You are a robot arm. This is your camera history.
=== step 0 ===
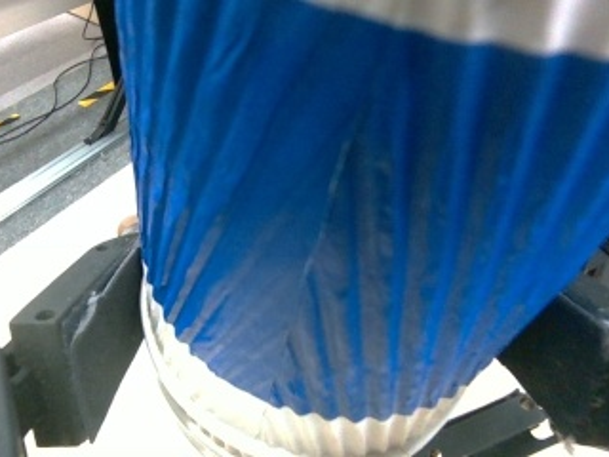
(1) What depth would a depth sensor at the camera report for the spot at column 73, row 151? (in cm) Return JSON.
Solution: {"value_cm": 138.0}
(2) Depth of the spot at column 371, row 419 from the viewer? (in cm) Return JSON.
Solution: {"value_cm": 7.4}
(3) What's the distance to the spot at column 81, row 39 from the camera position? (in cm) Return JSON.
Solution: {"value_cm": 183.3}
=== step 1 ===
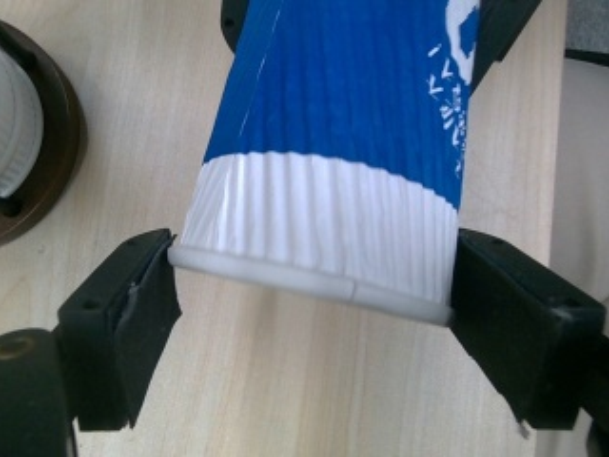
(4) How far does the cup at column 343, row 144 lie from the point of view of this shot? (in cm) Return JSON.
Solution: {"value_cm": 6.9}
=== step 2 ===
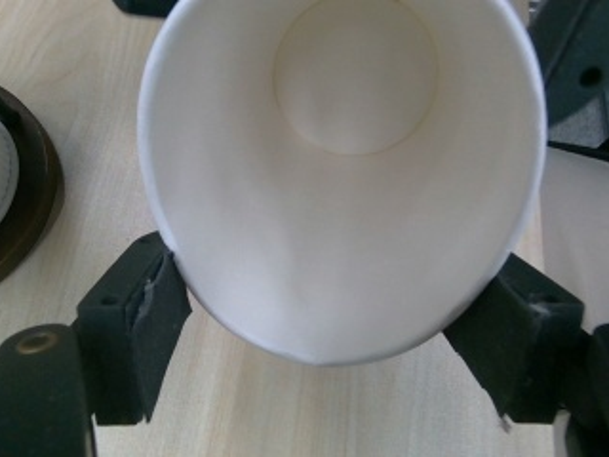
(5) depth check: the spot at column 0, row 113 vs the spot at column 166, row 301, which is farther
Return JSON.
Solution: {"value": "spot at column 0, row 113"}
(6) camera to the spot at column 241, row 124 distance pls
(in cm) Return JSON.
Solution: {"value_cm": 9.4}
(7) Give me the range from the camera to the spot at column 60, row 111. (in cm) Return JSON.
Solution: {"value_cm": 18.7}
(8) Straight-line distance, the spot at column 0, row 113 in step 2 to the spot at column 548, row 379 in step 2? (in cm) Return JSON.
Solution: {"value_cm": 19.9}
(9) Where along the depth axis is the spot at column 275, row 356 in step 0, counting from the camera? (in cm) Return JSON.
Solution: {"value_cm": 6.6}
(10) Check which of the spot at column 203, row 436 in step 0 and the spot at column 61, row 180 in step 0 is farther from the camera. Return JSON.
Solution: {"value": "spot at column 61, row 180 in step 0"}
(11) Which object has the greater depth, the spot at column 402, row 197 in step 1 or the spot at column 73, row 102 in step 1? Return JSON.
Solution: {"value": "spot at column 73, row 102 in step 1"}
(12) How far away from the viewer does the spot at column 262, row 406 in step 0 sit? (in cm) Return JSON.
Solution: {"value_cm": 7.5}
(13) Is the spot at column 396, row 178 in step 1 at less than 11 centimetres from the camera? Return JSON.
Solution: {"value": true}
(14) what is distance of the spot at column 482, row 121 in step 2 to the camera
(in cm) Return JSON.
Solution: {"value_cm": 7.8}
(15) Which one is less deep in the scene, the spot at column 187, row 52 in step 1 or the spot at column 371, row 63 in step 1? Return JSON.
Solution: {"value": "spot at column 371, row 63 in step 1"}
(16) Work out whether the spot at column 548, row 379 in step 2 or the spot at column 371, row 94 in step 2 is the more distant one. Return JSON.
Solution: {"value": "spot at column 371, row 94 in step 2"}
